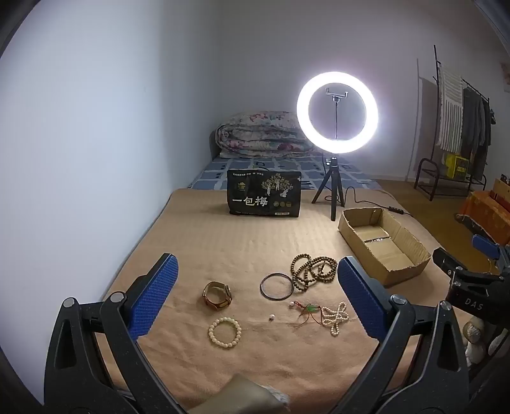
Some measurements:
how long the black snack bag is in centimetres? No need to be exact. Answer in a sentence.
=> Measured end to end, the black snack bag is approximately 23 centimetres.
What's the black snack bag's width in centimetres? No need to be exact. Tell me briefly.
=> The black snack bag has a width of 14 centimetres.
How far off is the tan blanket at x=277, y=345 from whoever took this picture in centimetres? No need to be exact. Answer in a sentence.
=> From the lens, the tan blanket is about 26 centimetres away.
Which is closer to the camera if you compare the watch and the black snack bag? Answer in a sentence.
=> Comparing how far the watch and the black snack bag are from the camera, the nearer is the watch.
